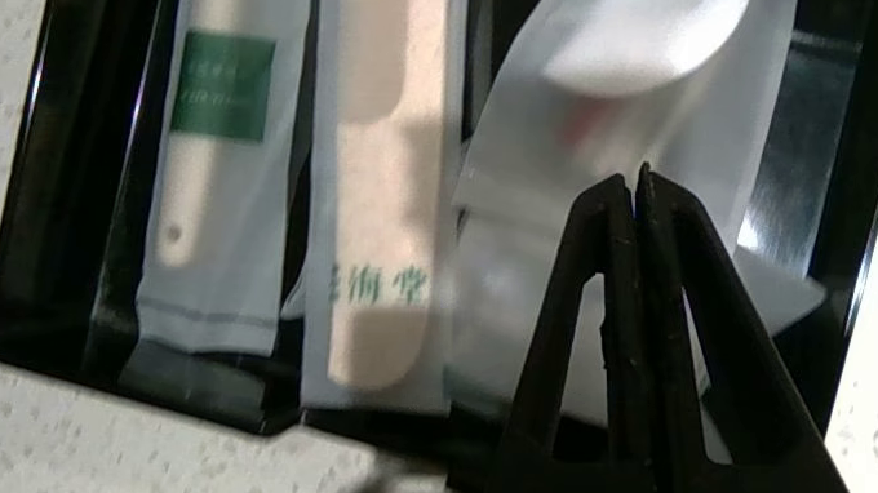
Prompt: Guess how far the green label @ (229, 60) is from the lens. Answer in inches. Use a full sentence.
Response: The green label @ (229, 60) sits 8.8 inches from the camera.

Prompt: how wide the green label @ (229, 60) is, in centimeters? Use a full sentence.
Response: The green label @ (229, 60) has a width of 2.5 centimeters.

